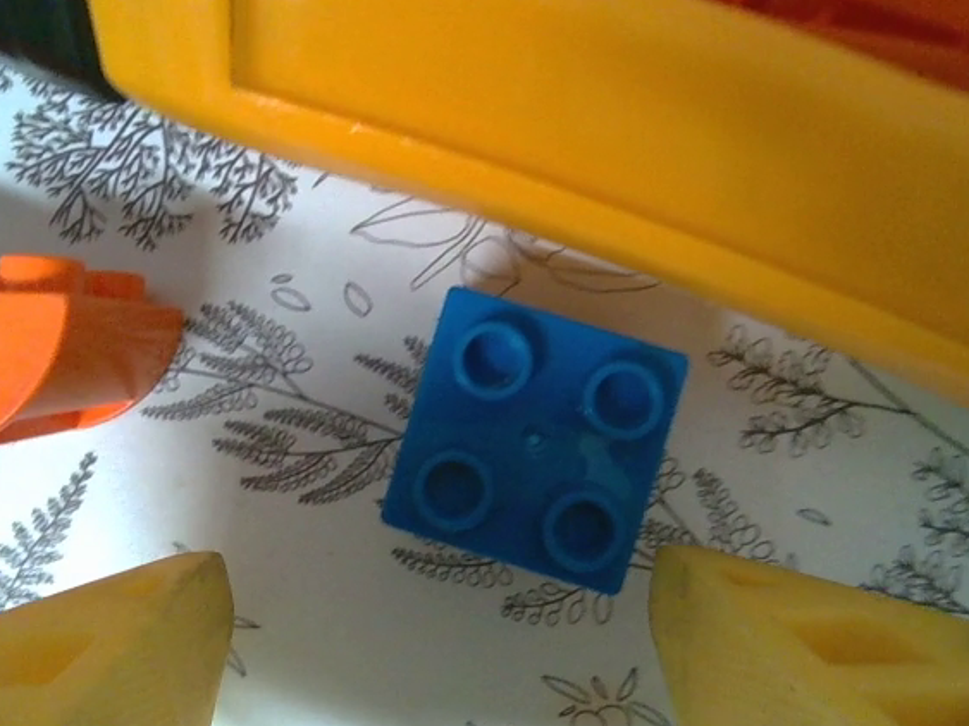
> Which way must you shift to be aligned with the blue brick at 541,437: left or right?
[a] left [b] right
[b]
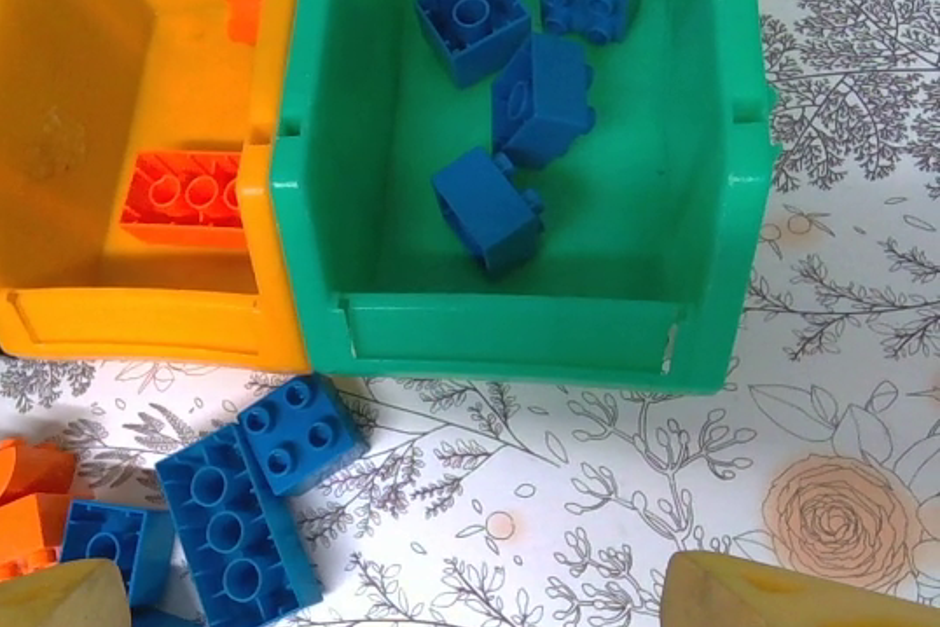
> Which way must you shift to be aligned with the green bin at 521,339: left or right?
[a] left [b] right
[b]
